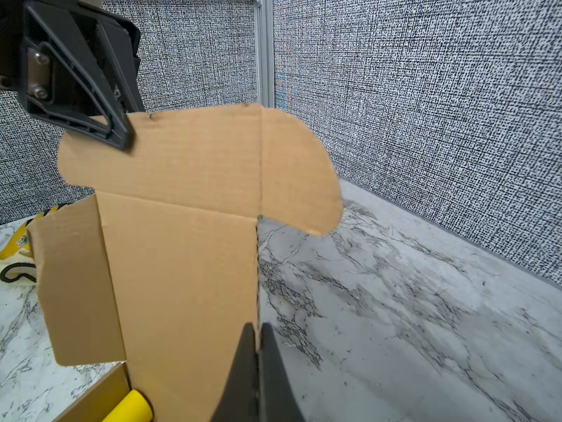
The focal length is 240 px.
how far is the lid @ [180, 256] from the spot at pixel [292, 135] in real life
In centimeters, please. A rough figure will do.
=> 10cm
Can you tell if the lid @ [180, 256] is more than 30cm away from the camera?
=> no
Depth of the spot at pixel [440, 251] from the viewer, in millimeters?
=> 394mm
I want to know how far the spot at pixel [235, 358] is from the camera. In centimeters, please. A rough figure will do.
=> 8cm
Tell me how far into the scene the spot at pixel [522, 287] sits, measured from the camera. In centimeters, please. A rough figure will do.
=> 35cm
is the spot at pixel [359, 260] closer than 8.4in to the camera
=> no
